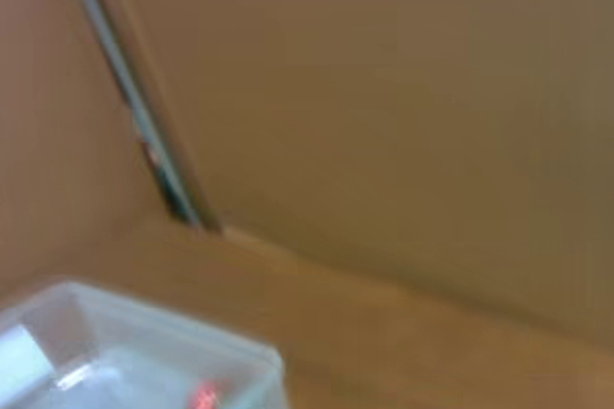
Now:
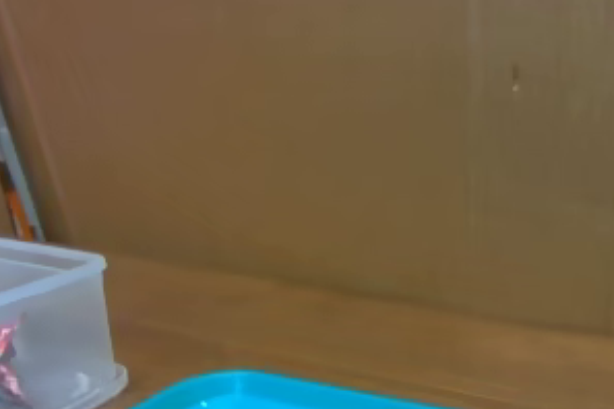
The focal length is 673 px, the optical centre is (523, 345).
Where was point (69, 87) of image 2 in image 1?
[202, 105]
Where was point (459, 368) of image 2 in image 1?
out of view
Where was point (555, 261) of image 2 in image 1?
out of view
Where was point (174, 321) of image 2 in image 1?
[326, 349]
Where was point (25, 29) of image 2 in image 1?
[157, 50]
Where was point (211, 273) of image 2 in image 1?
[346, 275]
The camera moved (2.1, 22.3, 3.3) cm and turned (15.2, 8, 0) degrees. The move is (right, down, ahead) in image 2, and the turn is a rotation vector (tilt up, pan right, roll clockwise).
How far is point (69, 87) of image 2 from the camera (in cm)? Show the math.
Match in image 1: (202, 105)
Lens distortion: too large to triangulate
Depth by eye ≈ 77.5 cm
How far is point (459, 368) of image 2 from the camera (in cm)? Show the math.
Match in image 1: out of view, so can't triangulate
Depth by eye ≈ 58.3 cm
